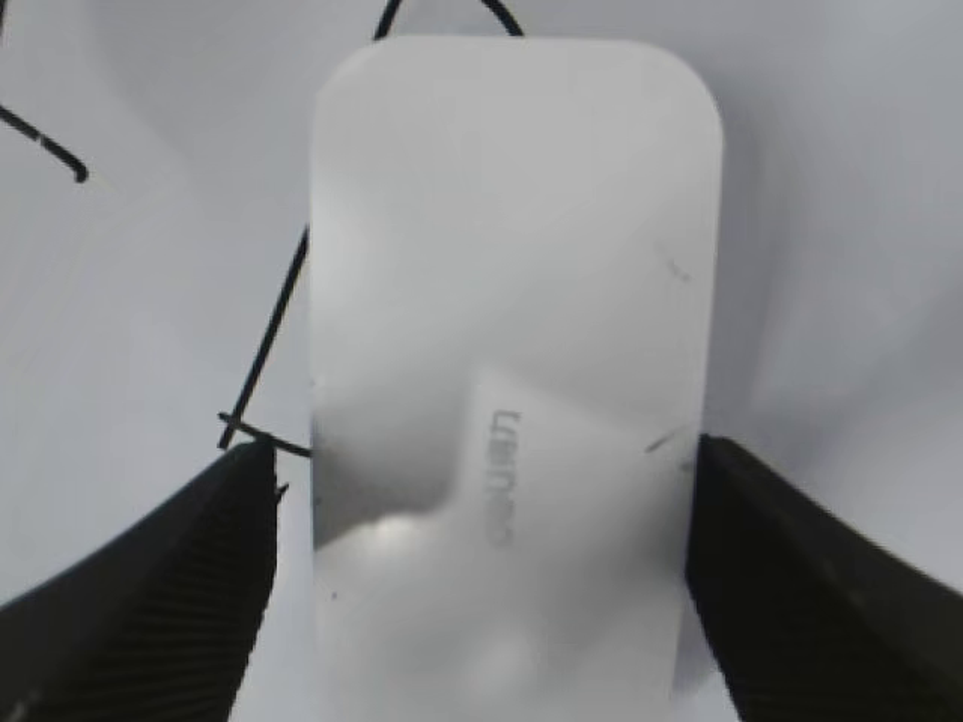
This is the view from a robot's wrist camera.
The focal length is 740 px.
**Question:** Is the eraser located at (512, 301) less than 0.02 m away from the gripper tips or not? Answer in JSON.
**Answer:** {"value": false}

